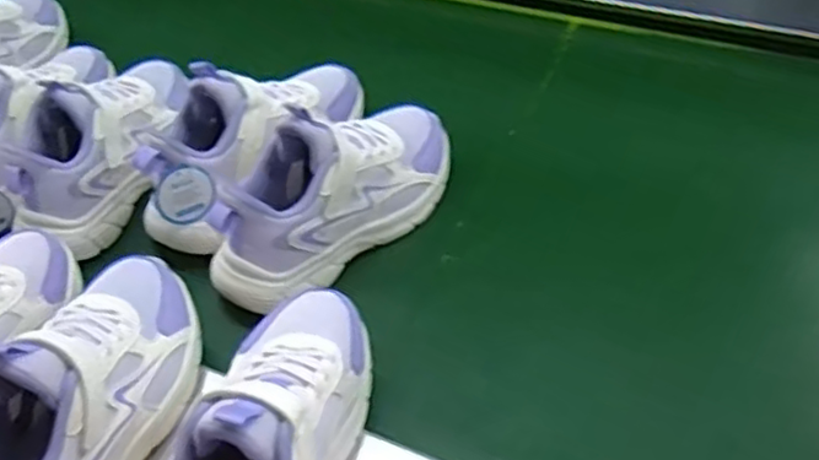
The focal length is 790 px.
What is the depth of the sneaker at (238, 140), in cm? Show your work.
Edges: (152, 239), (341, 65)
Actual span across the view ≈ 21.8 cm
Span in pixels = √((341 - 152)² + (239 - 65)²) = 257 px
Distance from the camera = focal length · actual span / span in pixels = 790 · 21.8 / 257 = 67.0 cm
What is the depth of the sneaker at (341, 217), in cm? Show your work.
Edges: (209, 277), (441, 120)
Actual span across the view ≈ 22.0 cm
Span in pixels = √((441 - 209)² + (277 - 120)²) = 280 px
Distance from the camera = focal length · actual span / span in pixels = 790 · 22.0 / 280 = 62.1 cm
